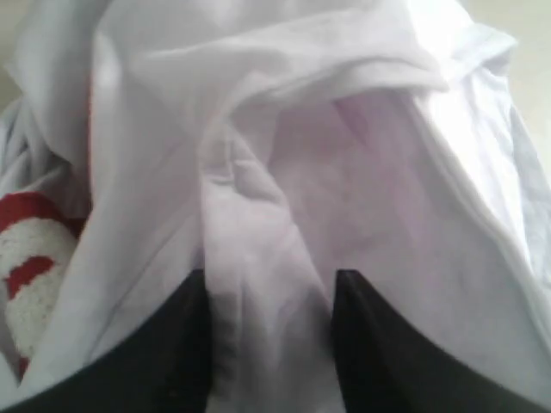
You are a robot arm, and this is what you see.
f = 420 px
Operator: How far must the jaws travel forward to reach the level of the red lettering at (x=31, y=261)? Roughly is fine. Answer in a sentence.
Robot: The axial distance from the jaws to the red lettering at (x=31, y=261) is 2cm.
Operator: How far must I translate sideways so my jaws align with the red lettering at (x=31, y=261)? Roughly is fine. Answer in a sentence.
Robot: Seen from the wrist camera, the red lettering at (x=31, y=261) is offset from the fingertips by 8cm to the left.
